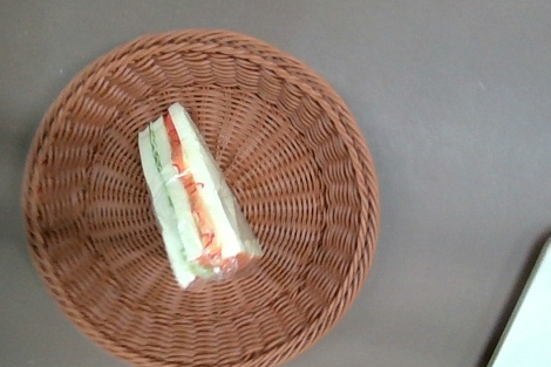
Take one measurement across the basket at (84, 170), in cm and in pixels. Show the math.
Real size: about 29.0 cm
Edge pixels: (22, 205), (378, 205)
Apparent size = 378 - 22 = 356 px
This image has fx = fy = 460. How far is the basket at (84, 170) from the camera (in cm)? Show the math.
Depth = focal length * real size / apparent size = 460 * 29.0 / 356 = 37.5 cm
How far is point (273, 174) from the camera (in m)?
0.40
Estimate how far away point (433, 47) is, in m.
0.39
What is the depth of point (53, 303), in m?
0.45
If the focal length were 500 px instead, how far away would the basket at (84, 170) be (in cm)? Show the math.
Depth = focal length * real size / apparent size = 500 * 29.0 / 356 = 40.7 cm
